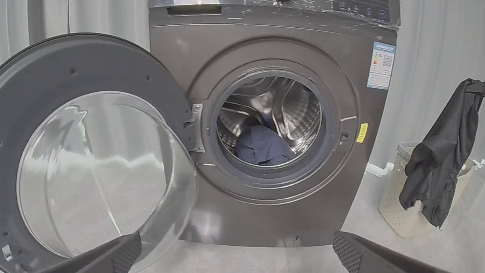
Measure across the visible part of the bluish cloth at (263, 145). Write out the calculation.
Real size ≈ 20.0 cm
Edges: (235, 145), (288, 145)
Size in pixels = 288 − 235 = 53 px
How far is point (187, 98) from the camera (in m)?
0.486
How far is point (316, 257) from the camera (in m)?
0.646
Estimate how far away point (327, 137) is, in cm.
50.3
